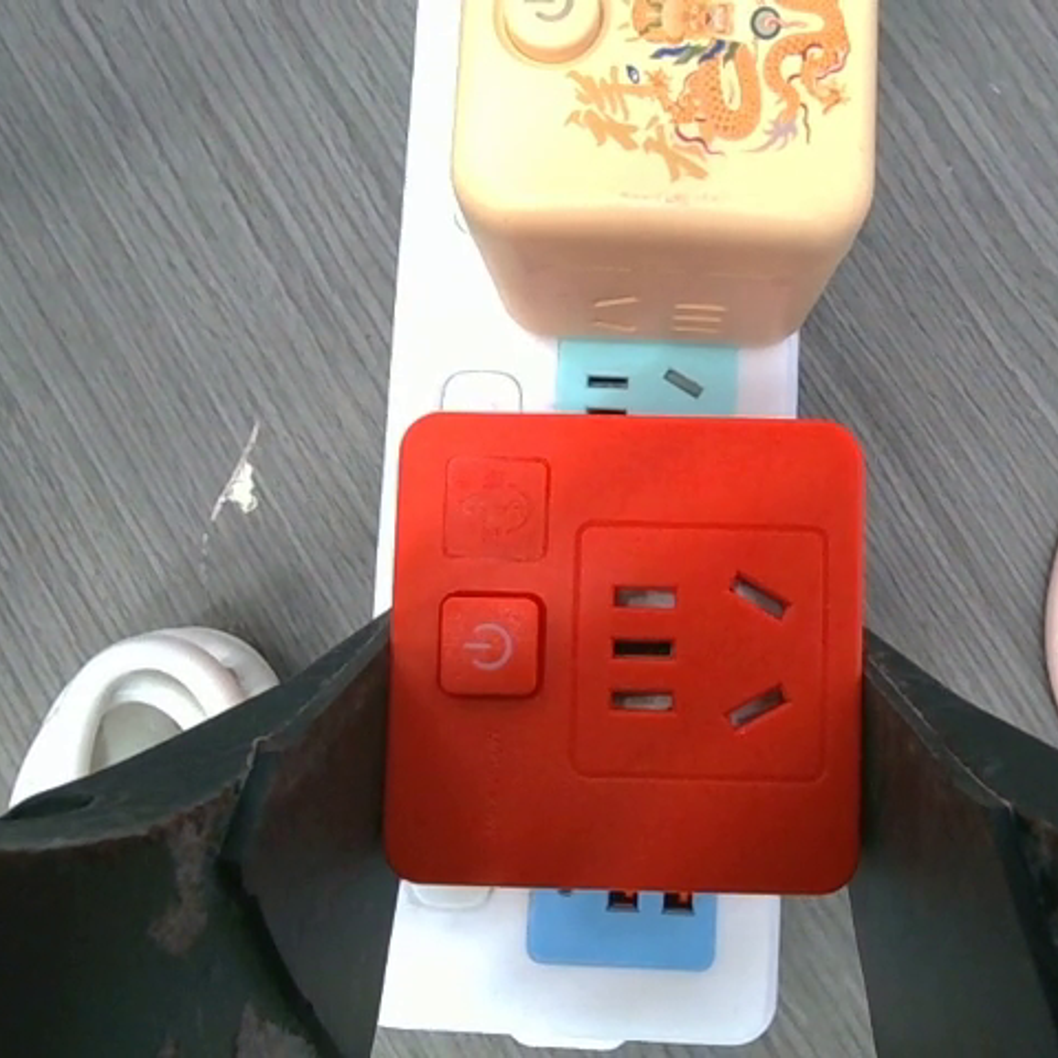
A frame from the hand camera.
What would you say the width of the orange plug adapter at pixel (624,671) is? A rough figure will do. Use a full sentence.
The real width of the orange plug adapter at pixel (624,671) is roughly 6 cm.
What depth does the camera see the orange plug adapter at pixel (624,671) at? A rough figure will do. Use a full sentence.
Seen from the camera, the orange plug adapter at pixel (624,671) lies at a depth of 12 cm.
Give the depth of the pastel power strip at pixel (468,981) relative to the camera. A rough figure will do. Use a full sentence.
From the lens, the pastel power strip at pixel (468,981) is about 17 cm away.
